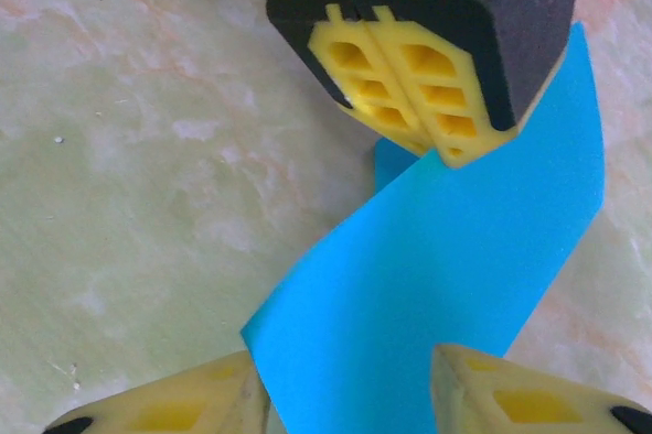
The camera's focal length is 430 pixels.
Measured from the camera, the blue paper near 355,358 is 106 mm away.
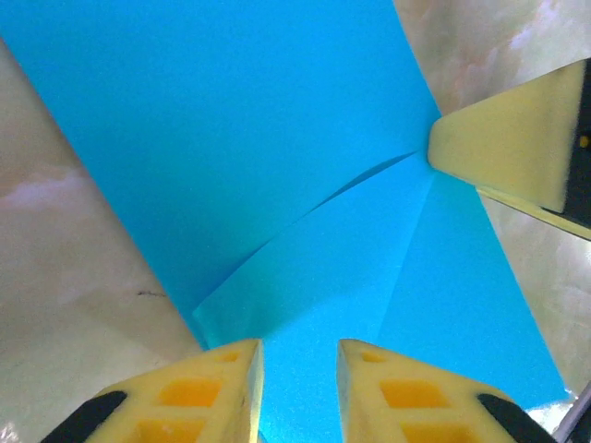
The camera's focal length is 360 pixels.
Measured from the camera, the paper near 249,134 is 95 mm away.
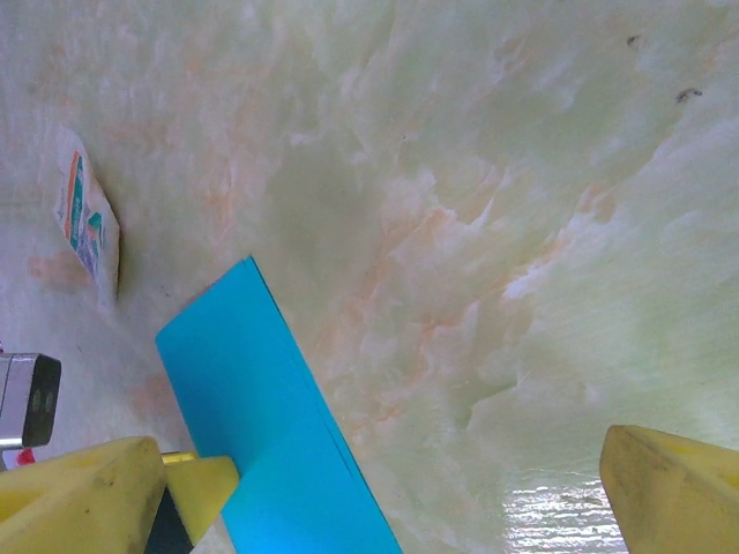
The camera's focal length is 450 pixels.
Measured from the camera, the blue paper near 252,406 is 224 mm away.
